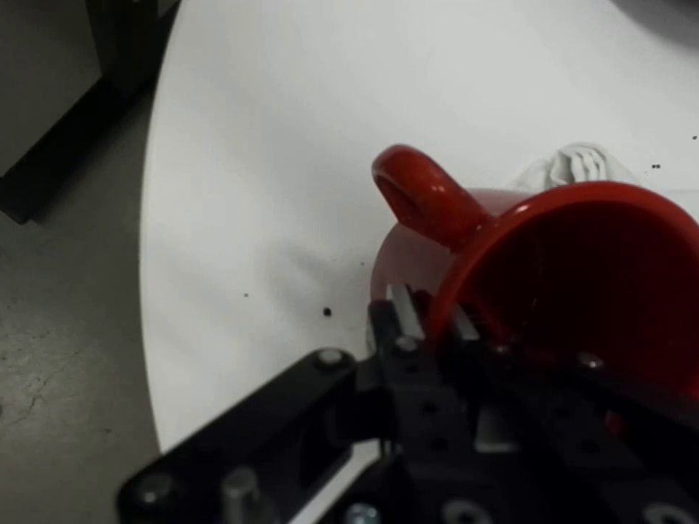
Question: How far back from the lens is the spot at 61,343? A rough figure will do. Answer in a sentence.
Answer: The depth of the spot at 61,343 is 93 centimetres.

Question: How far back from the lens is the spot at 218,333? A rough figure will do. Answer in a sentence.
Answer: The depth of the spot at 218,333 is 27 centimetres.

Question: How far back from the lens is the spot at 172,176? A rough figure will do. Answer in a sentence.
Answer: The depth of the spot at 172,176 is 26 centimetres.

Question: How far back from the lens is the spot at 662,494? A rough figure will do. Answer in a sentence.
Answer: The depth of the spot at 662,494 is 8 centimetres.

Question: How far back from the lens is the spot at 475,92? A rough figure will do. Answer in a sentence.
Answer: The depth of the spot at 475,92 is 33 centimetres.

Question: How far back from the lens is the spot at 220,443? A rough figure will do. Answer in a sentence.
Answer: The depth of the spot at 220,443 is 9 centimetres.

